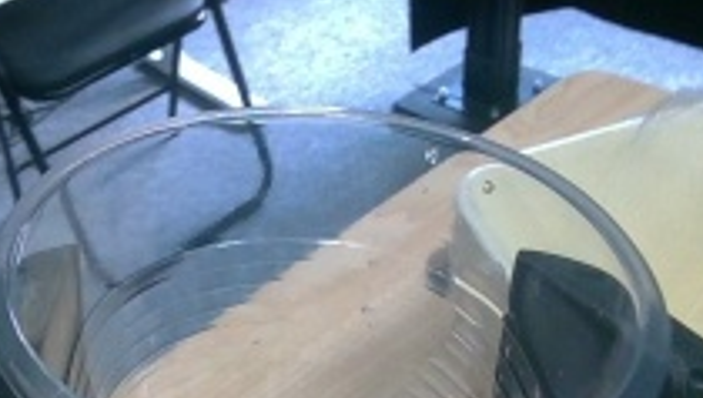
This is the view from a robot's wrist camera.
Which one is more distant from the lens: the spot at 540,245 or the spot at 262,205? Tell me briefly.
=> I think the spot at 262,205.
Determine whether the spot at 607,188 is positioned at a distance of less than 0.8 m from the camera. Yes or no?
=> yes
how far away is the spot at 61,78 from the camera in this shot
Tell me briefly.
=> Close to 1.115 m.
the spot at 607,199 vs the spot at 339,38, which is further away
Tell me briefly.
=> The spot at 339,38.
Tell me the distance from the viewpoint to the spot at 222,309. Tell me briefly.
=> Its depth is about 0.141 m.
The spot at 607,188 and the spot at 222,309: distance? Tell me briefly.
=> Around 0.244 m.
